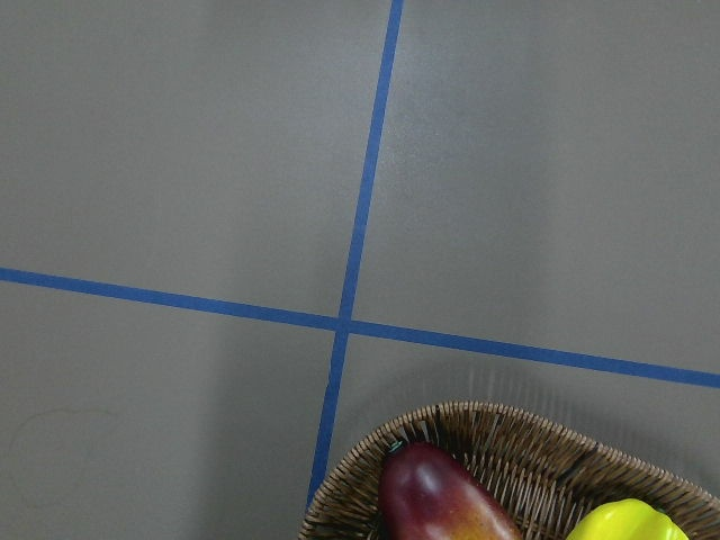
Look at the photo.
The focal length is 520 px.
Tell me if the surface at (x=692, y=233) is nearer to the camera than 200 millimeters. Return a boolean.
False
Depth to the surface at (x=234, y=221), please. Answer in millimeters.
About 417 millimeters.
Camera distance of the surface at (x=47, y=36), in millimeters?
About 459 millimeters.
Which is at less depth: the surface at (x=623, y=62) or the surface at (x=662, y=403)?
The surface at (x=662, y=403).
The surface at (x=234, y=221) is how far from the surface at (x=47, y=36), in millimeters?
About 248 millimeters.
Compute the norm of the vector from the surface at (x=595, y=315) to the surface at (x=692, y=233). Answer in millimeters.
About 103 millimeters.
